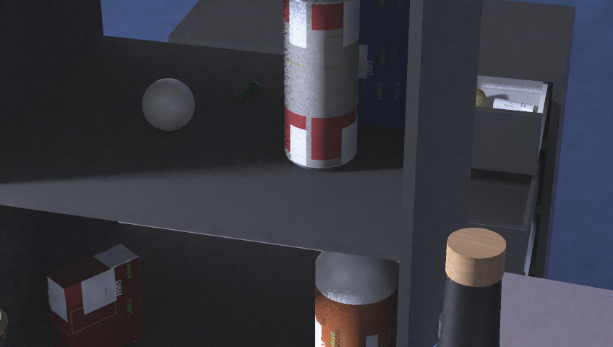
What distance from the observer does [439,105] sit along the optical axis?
2.909ft

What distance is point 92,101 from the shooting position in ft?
3.438

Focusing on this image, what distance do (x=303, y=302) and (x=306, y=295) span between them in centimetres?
1.2

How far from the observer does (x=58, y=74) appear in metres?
1.085

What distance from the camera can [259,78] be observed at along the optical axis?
3.566 feet

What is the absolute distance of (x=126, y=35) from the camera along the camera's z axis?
152.87 inches

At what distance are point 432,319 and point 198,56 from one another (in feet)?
1.022

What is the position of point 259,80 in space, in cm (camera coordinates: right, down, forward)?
(-3.8, -7.7, 108.3)

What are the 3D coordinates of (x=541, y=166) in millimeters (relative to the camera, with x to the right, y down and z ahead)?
(420, -12, 2351)

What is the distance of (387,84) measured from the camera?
99.0 centimetres

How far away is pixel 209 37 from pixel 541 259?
688 millimetres

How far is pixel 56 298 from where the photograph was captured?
1032 mm

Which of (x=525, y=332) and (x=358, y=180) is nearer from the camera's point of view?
(x=358, y=180)

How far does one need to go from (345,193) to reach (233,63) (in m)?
0.240

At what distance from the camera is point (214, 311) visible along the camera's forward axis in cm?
112.8

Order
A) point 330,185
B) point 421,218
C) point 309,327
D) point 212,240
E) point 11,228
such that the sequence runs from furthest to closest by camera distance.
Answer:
point 212,240 → point 309,327 → point 11,228 → point 330,185 → point 421,218

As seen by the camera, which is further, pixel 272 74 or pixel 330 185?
pixel 272 74
